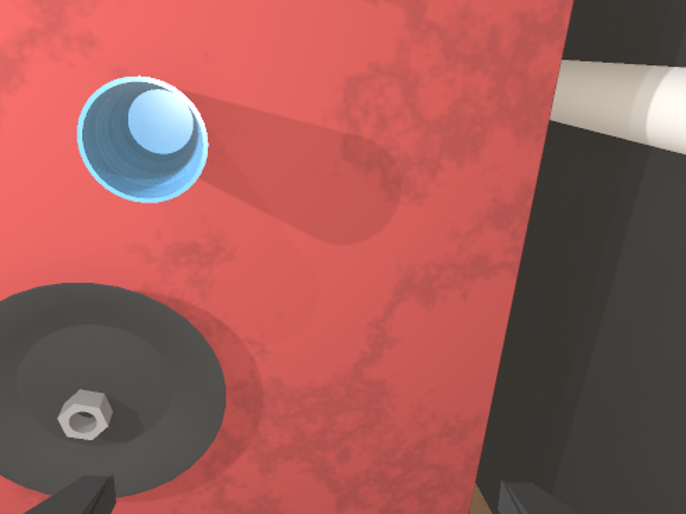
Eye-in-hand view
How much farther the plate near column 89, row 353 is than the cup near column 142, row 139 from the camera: 6 cm.
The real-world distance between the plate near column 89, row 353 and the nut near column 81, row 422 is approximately 7 cm.
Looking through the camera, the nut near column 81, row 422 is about 45 cm away.
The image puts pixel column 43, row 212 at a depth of 38 cm.
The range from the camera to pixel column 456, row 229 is 47 cm.
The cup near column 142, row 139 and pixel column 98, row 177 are 8 cm apart.
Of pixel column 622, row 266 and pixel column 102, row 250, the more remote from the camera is pixel column 622, row 266.
